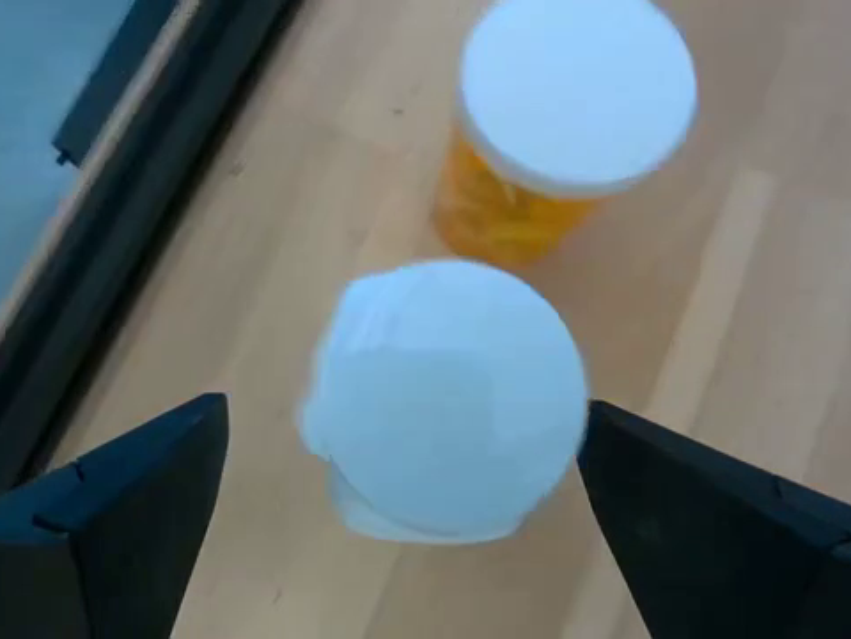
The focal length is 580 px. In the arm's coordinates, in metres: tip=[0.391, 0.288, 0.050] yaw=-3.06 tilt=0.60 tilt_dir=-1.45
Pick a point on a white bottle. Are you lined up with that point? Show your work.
White bottle: at (444, 400)
Going straight down, the gripper lands at: (403, 424)
Gap right in the picture ≈ 0.004 m
Gap up in the picture ≈ 0.002 m
Picture right, in the arm's axes = (cos(yaw), sin(yaw)) = (cos(-3.06), sin(-3.06)) = (-0.997, -0.082)
Picture up, in the arm's axes = (-sin(yaw), cos(yaw)) = (0.082, -0.997)
Move = gap right × picture right + gap up × picture up = 0.004 × (-0.997, -0.082) + 0.002 × (0.082, -0.997) = (-0.004, -0.002) m
New position = tip + move = (0.391, 0.288) + (-0.004, -0.002) = (0.387, 0.286) m
Distance to move = √((-0.004)² + (-0.002)²) = 0.004 m
Lined up (within 0.02 m)? 0.004 < 0.02, so yes
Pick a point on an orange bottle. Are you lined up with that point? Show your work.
Orange bottle: at (559, 125)
Going straight down, the gripper lands at: (403, 424)
Gap right in the picture ≈ 0.031 m
Gap up in the picture ≈ 0.056 m
Picture right, in the arm's axes = (cos(yaw), sin(yaw)) = (cos(-3.06), sin(-3.06)) = (-0.997, -0.082)
Picture up, in the arm's axes = (-sin(yaw), cos(yaw)) = (0.082, -0.997)
Move = gap right × picture right + gap up × picture up = 0.031 × (-0.997, -0.082) + 0.056 × (0.082, -0.997) = (-0.026, -0.058) m
New position = tip + move = (0.391, 0.288) + (-0.026, -0.058) = (0.365, 0.230) m
Distance to move = √((-0.026)² + (-0.058)²) = 0.064 m
Lined up (within 0.02 m)? 0.064 ≥ 0.02, so no
